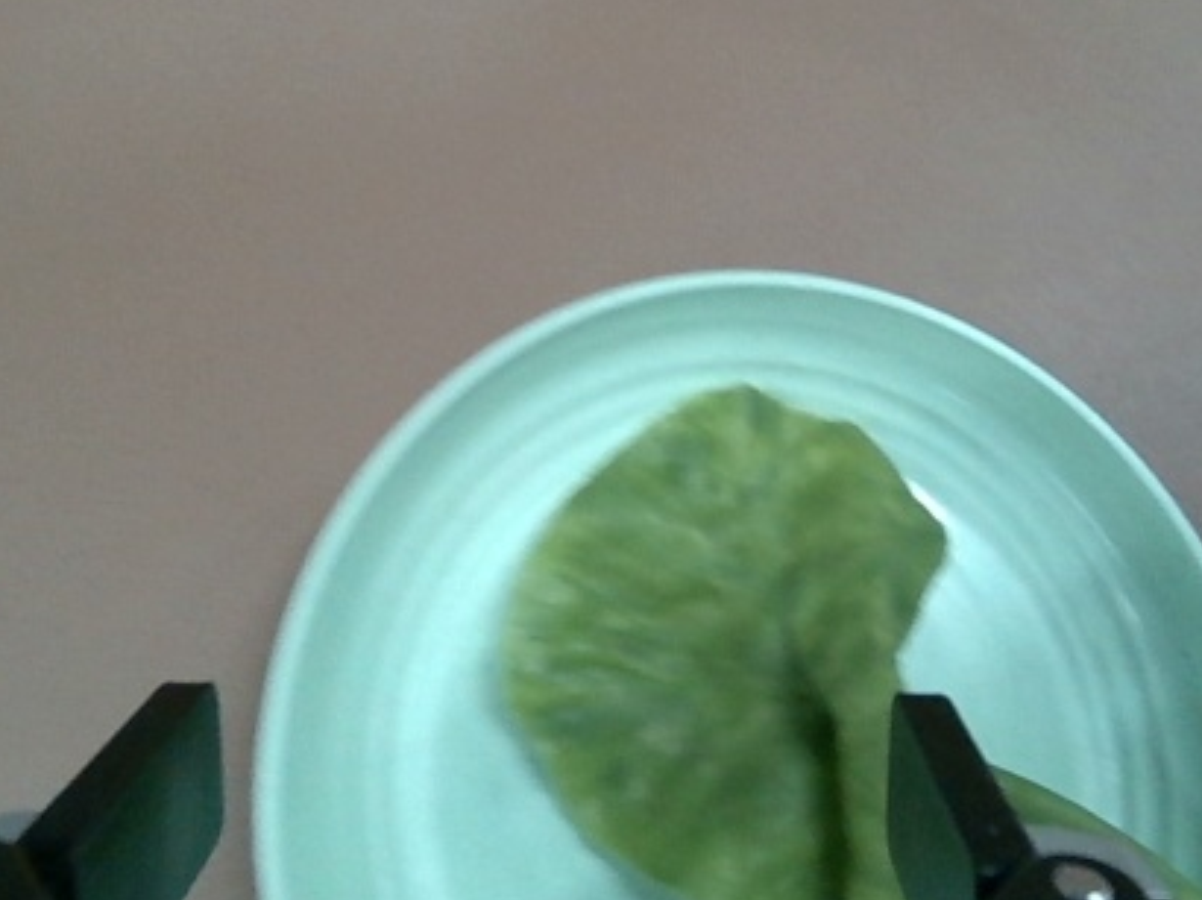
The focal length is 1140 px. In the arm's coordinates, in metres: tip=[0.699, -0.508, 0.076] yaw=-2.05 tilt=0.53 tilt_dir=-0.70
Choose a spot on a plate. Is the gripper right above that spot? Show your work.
Plate: at (426, 878)
Where the gripper would land: (537, 774)
Error right in the picture ≈ -0.021 m
Error up in the picture ≈ -0.018 m
Picture right, in the arm's axes = (cos(yaw), sin(yaw)) = (cos(-2.05), sin(-2.05)) = (-0.461, -0.887)
Picture up, in the arm's axes = (-sin(yaw), cos(yaw)) = (0.887, -0.461)
Move = error right * picture right + error up * picture up = -0.021 * (-0.461, -0.887) + (-0.018) * (0.887, -0.461) = (-0.006, 0.027) m
Goal = tip + move = (0.699, -0.508) + (-0.006, 0.027) = (0.693, -0.481) m
Length of the move = sqrt((-0.006)^2 + 0.027^2) = 0.028 m
Lined up (within 0.02 m)? 0.028 >= 0.02, so no
